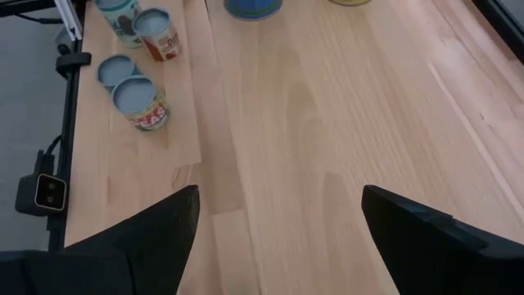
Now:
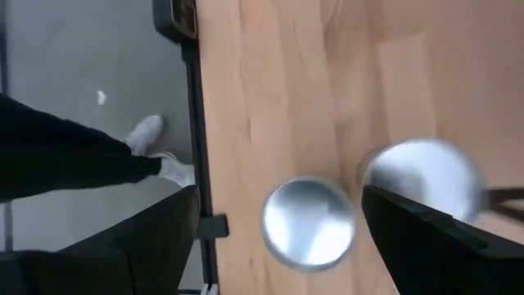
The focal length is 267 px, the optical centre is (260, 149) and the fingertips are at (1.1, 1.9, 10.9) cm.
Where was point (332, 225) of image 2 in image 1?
out of view
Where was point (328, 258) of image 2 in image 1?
out of view
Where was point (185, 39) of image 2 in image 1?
[51, 213]
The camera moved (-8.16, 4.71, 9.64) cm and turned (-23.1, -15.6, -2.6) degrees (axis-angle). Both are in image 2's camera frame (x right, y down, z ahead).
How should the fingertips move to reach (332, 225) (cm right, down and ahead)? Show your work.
In image 1: out of view, so can't triangulate
Depth by eye ~ 17.8 cm
Right of the camera = (x - centre x) * depth / focal length = (332 - 260) * 17.8 / 267 = 4.8 cm
Down from the camera = (y - centre y) * depth / focal length = (225 - 149) * 17.8 / 267 = 5.1 cm
From the fingertips = (right, down, depth) - fingertips = (4.8, 5.1, 17.8) - (1.1, 1.9, 10.9) = (3.7, 3.2, 6.9) cm
Between the fingers? no
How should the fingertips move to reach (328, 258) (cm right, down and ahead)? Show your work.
In image 1: out of view, so can't triangulate
Depth by eye ~ 17.7 cm
Right of the camera = (x - centre x) * depth / focal length = (328 - 260) * 17.7 / 267 = 4.5 cm
Down from the camera = (y - centre y) * depth / focal length = (258 - 149) * 17.7 / 267 = 7.2 cm
From the fingertips = (right, down, depth) - fingertips = (4.5, 7.2, 17.7) - (1.1, 1.9, 10.9) = (3.4, 5.3, 6.8) cm
Between the fingers? no
